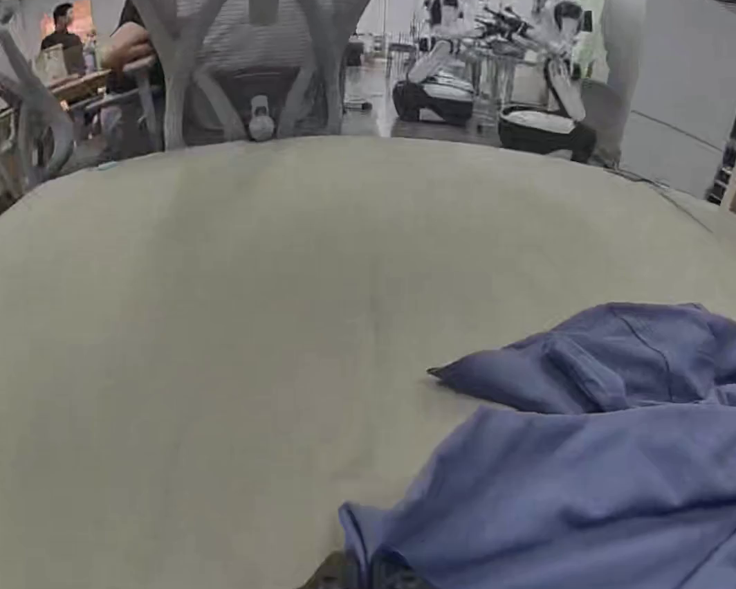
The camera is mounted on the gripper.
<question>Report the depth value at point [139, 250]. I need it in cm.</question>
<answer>approx. 43.2 cm</answer>
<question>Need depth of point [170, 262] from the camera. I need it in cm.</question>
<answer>approx. 40.2 cm</answer>
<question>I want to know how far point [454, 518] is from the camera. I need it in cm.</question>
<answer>approx. 16.9 cm</answer>
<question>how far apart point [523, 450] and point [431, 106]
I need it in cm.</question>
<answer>approx. 357.7 cm</answer>
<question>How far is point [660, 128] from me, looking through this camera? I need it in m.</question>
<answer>approx. 2.386 m</answer>
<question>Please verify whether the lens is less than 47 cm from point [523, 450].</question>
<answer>yes</answer>
